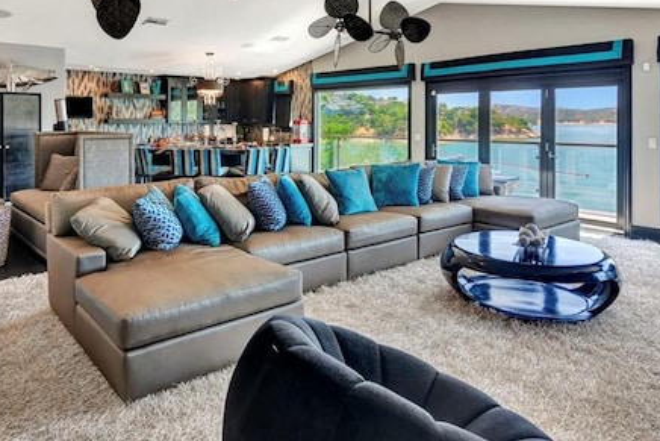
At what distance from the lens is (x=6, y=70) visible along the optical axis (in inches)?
307

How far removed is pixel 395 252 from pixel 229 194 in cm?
176

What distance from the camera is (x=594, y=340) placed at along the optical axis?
11.2 feet

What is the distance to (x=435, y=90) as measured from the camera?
29.8ft

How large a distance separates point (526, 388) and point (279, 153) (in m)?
8.16

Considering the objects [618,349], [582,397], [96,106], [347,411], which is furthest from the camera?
[96,106]

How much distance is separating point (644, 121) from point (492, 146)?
2.19 m

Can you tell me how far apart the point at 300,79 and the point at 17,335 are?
9.46 m

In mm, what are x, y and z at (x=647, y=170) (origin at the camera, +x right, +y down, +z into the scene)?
(4032, -651, 6859)

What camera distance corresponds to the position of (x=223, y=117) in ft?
42.4

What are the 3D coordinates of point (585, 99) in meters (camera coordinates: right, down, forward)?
(3.54, -1.70, 7.38)

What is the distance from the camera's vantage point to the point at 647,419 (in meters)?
2.56

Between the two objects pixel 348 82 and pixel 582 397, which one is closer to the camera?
pixel 582 397

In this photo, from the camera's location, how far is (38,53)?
26.8 ft

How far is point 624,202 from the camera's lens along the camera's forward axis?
7.08 m

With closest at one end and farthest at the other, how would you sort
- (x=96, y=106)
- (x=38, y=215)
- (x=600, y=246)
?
(x=38, y=215) → (x=600, y=246) → (x=96, y=106)

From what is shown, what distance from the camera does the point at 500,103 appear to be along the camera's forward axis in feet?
27.3

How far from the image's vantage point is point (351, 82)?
10545 mm

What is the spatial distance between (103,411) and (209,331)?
24.5 inches

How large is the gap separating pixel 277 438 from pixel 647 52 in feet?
24.0

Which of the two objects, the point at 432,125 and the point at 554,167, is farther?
the point at 432,125

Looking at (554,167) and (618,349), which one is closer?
(618,349)

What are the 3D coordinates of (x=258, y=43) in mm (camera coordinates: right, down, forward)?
(-1363, -3346, 9602)
